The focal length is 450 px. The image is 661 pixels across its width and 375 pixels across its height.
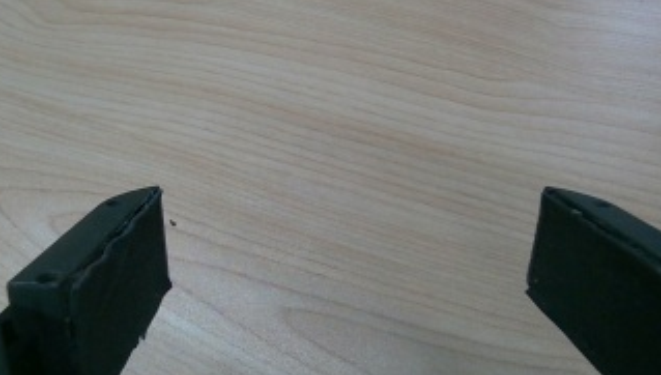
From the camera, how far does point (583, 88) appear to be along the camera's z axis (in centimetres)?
19.1

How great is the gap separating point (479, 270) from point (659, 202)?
2.80 inches

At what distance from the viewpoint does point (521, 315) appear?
0.439 ft

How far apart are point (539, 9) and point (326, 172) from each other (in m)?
0.146

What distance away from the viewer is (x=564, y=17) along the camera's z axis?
0.723 ft

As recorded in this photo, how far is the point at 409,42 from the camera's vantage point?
20.8 centimetres

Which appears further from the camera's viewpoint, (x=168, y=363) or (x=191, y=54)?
(x=191, y=54)

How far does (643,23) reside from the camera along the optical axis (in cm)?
21.8

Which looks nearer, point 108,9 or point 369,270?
point 369,270

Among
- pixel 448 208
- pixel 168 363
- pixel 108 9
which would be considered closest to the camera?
pixel 168 363

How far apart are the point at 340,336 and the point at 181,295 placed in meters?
0.049

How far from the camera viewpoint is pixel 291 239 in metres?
0.147

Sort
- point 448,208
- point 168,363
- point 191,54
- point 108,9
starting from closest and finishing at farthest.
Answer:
point 168,363 < point 448,208 < point 191,54 < point 108,9

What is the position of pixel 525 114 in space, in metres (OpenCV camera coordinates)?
(0.077, -0.029, 0.182)

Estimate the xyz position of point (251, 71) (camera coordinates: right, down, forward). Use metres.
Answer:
(-0.035, -0.051, 0.195)

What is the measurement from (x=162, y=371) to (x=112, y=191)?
0.068 m

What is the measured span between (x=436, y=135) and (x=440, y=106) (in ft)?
0.054

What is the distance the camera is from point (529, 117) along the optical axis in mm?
181

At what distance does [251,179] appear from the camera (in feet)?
0.529

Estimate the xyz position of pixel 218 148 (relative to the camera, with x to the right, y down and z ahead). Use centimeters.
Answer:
(-4.3, -1.5, 17.0)

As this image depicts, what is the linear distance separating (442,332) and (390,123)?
0.270 feet

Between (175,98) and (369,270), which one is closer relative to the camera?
(369,270)

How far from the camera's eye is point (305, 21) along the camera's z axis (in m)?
0.217
